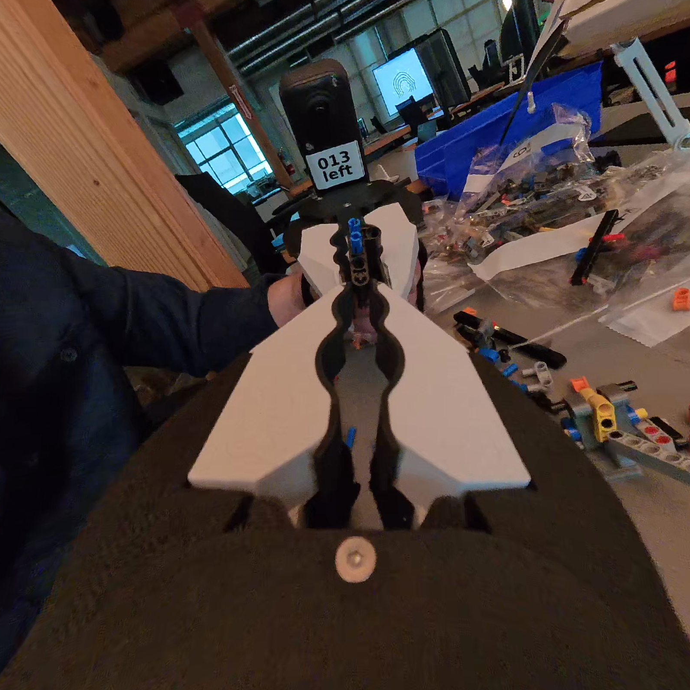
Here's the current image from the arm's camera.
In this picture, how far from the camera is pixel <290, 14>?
446.7 centimeters or so.

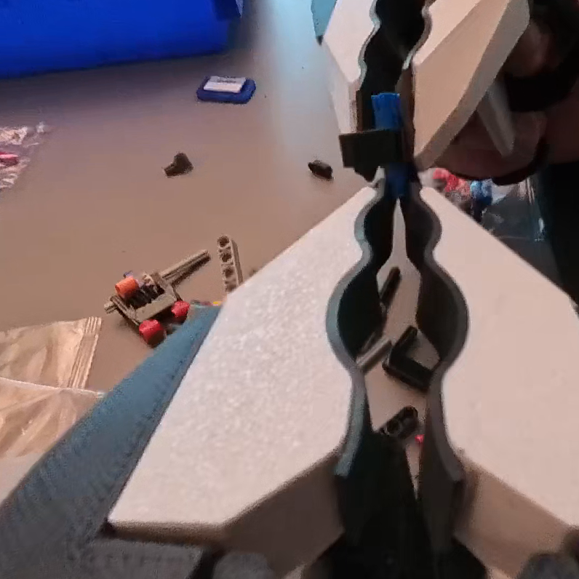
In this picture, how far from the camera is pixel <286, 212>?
32.5 centimeters or so.

